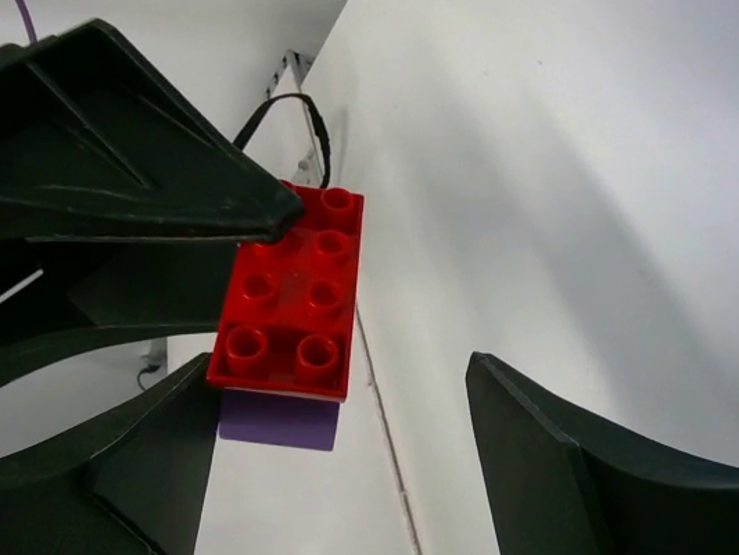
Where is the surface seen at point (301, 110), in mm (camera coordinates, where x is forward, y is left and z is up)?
(729, 91, 223)

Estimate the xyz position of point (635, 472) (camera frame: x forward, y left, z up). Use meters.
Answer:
(0.068, -0.033, -0.024)

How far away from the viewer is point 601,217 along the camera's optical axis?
334 millimetres

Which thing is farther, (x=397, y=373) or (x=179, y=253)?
(x=397, y=373)

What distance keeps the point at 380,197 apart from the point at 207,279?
0.378m

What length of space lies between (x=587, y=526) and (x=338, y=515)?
46.4 centimetres

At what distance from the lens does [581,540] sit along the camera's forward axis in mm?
79

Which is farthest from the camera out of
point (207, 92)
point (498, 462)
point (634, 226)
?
point (207, 92)

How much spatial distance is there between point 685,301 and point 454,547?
0.747 feet

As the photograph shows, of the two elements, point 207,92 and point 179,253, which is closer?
point 179,253

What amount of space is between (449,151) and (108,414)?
408 mm

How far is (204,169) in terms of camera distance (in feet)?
0.467

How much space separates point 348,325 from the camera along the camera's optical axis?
5.15 inches

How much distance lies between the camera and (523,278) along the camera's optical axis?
1.231 ft

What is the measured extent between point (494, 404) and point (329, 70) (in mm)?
650

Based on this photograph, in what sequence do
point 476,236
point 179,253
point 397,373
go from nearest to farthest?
point 179,253 → point 476,236 → point 397,373

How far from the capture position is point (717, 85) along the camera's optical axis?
0.953 feet

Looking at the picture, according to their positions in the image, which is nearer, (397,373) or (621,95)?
(621,95)

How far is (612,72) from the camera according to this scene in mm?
346

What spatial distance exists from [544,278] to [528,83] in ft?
0.489

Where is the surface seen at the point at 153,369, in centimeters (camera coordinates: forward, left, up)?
(146.8, 59.1, -25.2)

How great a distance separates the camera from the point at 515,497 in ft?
0.359

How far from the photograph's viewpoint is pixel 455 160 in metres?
0.458
